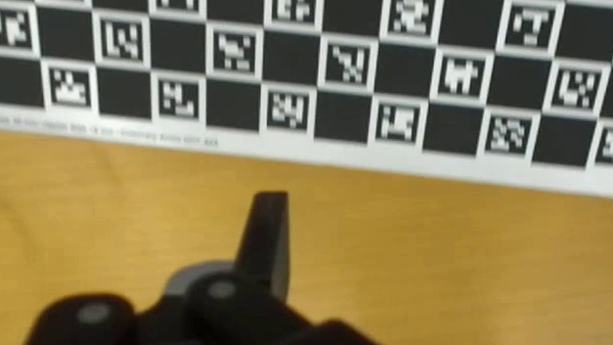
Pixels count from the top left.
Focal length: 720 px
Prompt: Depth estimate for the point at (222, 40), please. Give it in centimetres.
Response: 24.9 centimetres

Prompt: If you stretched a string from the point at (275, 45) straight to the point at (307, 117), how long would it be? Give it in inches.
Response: 1.2 inches

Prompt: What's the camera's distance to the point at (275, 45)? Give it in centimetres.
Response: 24.8 centimetres

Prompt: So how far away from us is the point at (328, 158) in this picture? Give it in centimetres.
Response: 26.7 centimetres

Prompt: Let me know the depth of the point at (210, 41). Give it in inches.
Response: 9.8 inches

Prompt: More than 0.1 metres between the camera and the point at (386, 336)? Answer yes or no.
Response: yes

